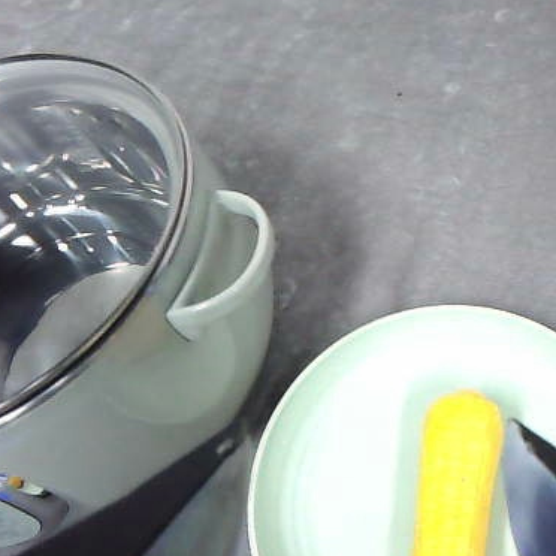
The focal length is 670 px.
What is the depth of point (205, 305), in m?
0.29
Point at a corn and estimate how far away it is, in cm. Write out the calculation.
Pixel: (456, 513)
Endpoints: (414, 523), (488, 532)
Span in the image = √((488 − 414)² + (532 − 523)²) = 75 px
True span ≈ 3.4 cm
Depth = focal length × true span / span in the image = 670 × 3.4 / 75 = 30.4 cm
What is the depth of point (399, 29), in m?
0.55
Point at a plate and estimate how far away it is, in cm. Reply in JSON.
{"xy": [335, 487], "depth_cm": 36.0}
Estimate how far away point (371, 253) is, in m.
0.44
